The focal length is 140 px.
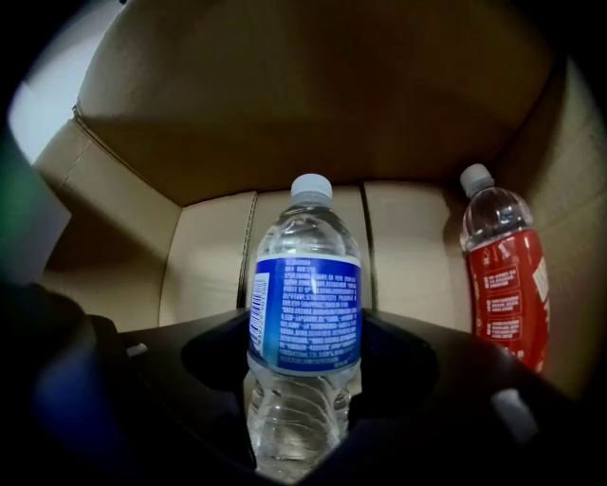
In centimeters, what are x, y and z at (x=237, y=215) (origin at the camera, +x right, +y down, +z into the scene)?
(-7.6, -2.7, 14.9)

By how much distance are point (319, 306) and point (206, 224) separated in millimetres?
165

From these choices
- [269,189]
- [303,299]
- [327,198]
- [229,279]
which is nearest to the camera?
[303,299]

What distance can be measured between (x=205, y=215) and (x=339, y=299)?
0.18 meters

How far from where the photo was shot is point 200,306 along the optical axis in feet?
0.41

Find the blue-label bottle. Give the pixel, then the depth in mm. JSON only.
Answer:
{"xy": [305, 322], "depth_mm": 59}

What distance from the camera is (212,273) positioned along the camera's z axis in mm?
135

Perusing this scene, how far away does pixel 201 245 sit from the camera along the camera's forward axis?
147 mm

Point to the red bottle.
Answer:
[503, 275]

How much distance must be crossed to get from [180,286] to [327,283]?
182 mm

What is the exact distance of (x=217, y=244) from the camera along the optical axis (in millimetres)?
144

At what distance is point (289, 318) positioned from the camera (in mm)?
60

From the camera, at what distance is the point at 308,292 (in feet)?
0.20

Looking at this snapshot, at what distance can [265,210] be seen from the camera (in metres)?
0.15

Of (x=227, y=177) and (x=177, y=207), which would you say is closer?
(x=227, y=177)

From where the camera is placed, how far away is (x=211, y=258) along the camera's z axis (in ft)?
0.46

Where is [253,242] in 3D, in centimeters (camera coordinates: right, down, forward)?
(-5.2, 0.3, 13.9)

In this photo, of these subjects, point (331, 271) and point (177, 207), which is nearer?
point (331, 271)

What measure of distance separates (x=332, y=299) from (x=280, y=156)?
4.68 inches
